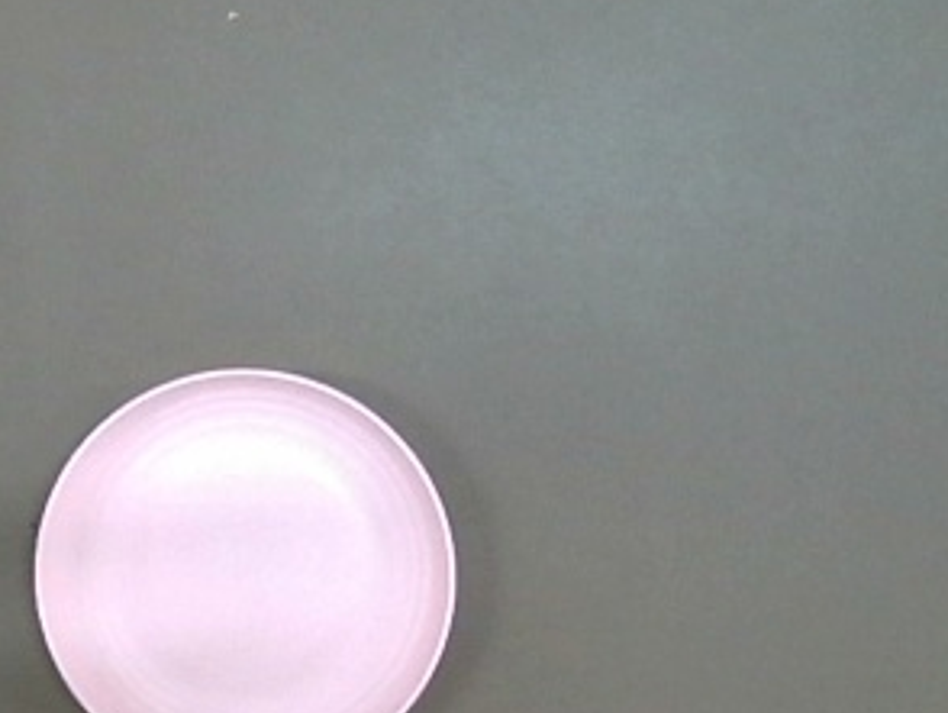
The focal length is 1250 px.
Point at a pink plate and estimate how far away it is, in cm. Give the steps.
Pixel: (243, 572)
Opposite edges: (33, 577), (456, 577)
Span in the image = 456 − 33 = 423 px
Actual span ≈ 19.7 cm
Depth = focal length × actual span / span in the image = 1250 × 19.7 / 423 = 58.2 cm
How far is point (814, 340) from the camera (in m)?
0.58
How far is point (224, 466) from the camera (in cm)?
59.2
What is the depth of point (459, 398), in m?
0.59
